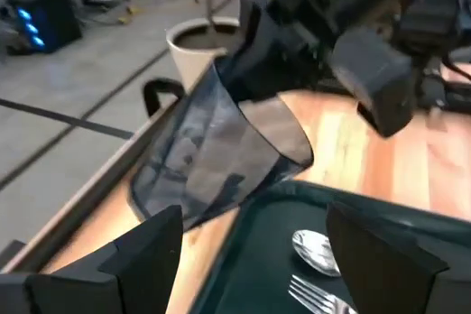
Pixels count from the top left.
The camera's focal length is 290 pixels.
Q1. Tapping the fork at (327, 306) on its right edge sends it which way, away from the centre or toward the centre of the image?
A1. Toward the centre.

Q2. Suppose the spoon at (310, 243) stays put and the gripper edges left from the camera's view. Does the gap between them shrink?
A2. No.

